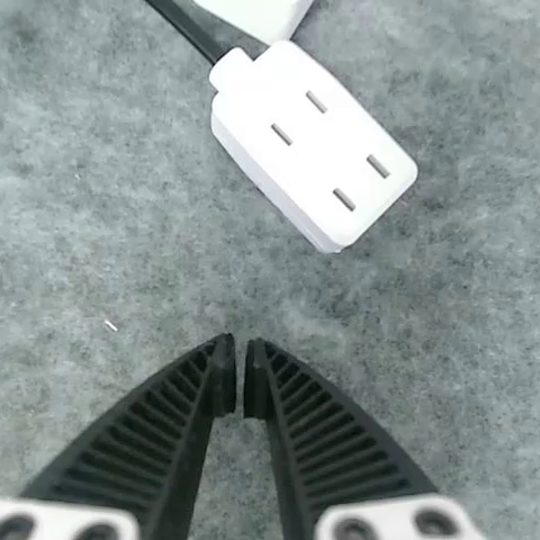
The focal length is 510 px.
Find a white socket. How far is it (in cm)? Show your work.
Location: (313, 147)
Opposite edges: (224, 56), (377, 217)
Span in pixels = √((377 - 224)² + (217 - 56)²) = 222 px
True span ≈ 5.8 cm
Depth = focal length · true span / span in pixels = 510 · 5.8 / 222 = 13.3 cm
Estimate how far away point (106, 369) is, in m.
0.135
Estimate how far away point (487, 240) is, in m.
0.149
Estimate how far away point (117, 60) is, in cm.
14.3
